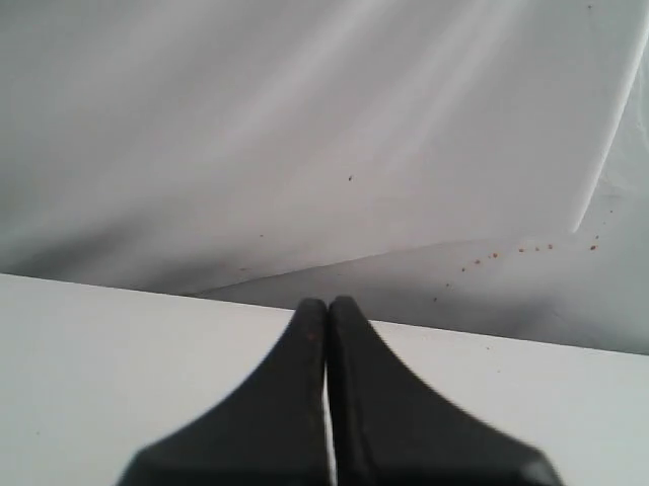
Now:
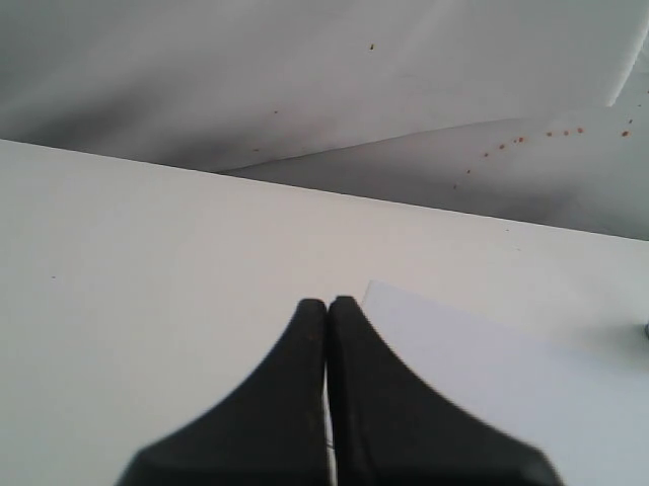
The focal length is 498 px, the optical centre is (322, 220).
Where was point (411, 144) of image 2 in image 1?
[391, 260]
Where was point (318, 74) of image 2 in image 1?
[301, 203]
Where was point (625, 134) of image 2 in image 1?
[593, 248]
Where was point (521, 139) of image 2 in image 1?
[495, 255]
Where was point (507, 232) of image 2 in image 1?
[486, 352]
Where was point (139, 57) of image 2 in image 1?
[133, 192]
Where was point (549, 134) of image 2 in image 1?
[521, 250]
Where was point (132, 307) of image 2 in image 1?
[114, 467]
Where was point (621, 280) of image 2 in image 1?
[598, 404]
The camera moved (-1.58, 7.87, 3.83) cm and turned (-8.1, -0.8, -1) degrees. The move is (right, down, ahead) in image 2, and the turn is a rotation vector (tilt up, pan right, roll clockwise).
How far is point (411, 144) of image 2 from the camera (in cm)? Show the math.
Same point in image 1: (391, 260)
Lens distortion: small
Without the rotation = (391, 260) rotated by (8.1, 0.8, 1) degrees = (398, 191)
Parallax in y = 191 − 144 = 47 px
Pixels from centre = 191 − 220 = -29 px
Depth = (focal length × move down − pixels from centre × move ahead) / parallax = (498 × 7.87 − (-29) × 3.83) / 47 = (3919.26 − (-111.07)) / 47 = 4030.33 / 47 = 85.8 cm
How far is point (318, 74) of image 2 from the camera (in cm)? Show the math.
Same point in image 1: (301, 203)
Lens distortion: small
Without the rotation = (301, 203) rotated by (8.1, 0.8, 1) degrees = (309, 131)
Parallax in y = 131 − 74 = 57 px
Pixels from centre = 131 − 220 = -89 px
Depth = (focal length × move down − pixels from centre × move ahead) / parallax = (498 × 7.87 − (-89) × 3.83) / 57 = (3919.26 − (-340.87)) / 57 = 4260.13 / 57 = 74.7 cm
